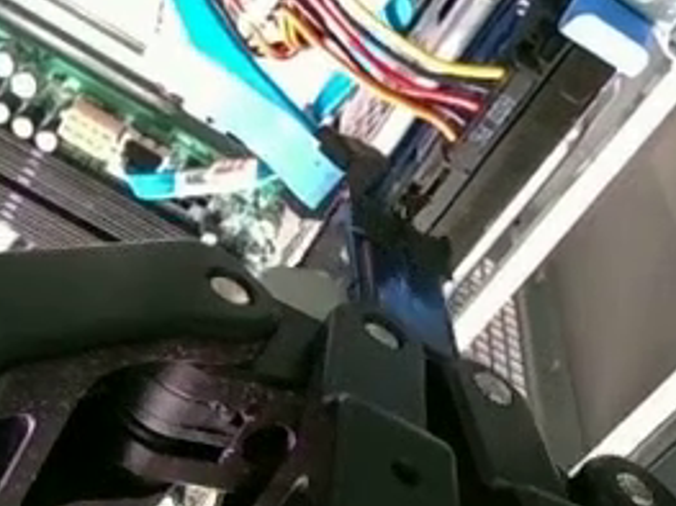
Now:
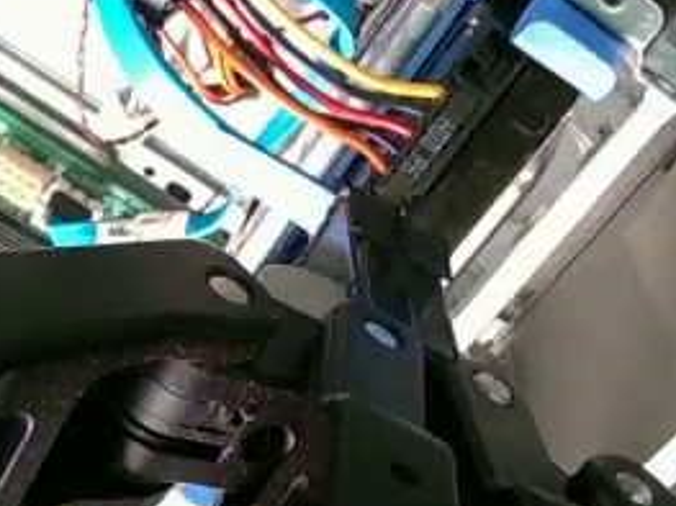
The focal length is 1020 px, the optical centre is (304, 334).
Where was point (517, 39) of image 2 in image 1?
[565, 29]
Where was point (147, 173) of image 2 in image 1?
[209, 121]
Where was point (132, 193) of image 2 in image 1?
[197, 139]
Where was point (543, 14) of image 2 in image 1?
[587, 6]
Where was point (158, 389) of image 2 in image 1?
moved
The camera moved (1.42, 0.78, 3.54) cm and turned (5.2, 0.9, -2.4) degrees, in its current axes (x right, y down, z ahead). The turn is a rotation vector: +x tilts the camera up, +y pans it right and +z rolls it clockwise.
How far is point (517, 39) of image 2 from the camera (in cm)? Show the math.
In image 1: (565, 29)
Lens distortion: small
With the camera's turn undone = (565, 29) rotated by (-5.2, -0.9, 2.4) degrees = (553, 139)
Parallax in y = 139 - 39 = 100 px
Pixels from centre = 139 - 334 = -195 px
Depth = (focal length * move down - pixels from centre * move ahead) / parallax = (1020 * 0.78 - (-195) * 3.54) / 100 = (795.6 - (-690.3)) / 100 = 1485.9 / 100 = 14.9 cm
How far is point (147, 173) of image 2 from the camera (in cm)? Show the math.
In image 1: (209, 121)
Lens distortion: small
With the camera's turn undone = (209, 121) rotated by (-5.2, -0.9, 2.4) degrees = (201, 212)
Parallax in x = 201 - 147 = 54 px
Pixels from centre = 201 - 304 = -103 px
Depth = (focal length * move right - pixels from centre * move ahead) / parallax = (1020 * 1.42 - (-103) * 3.54) / 54 = (1448.4 - (-364.62)) / 54 = 1813.02 / 54 = 33.6 cm
